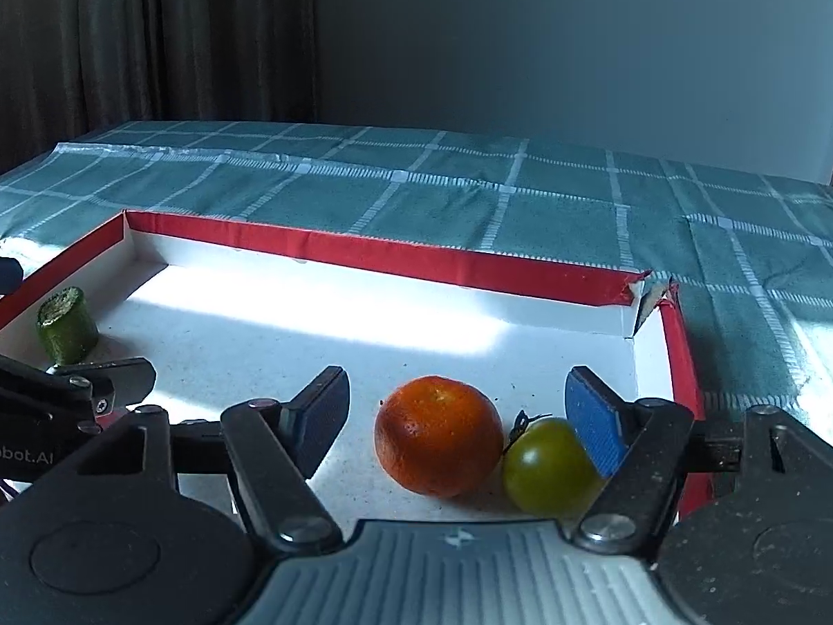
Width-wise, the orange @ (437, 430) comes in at 4.3 cm.
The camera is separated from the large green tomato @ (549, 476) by 15.2 cm.
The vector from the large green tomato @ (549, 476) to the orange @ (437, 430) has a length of 3.9 cm.
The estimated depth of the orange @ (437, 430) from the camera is 15.9 cm.
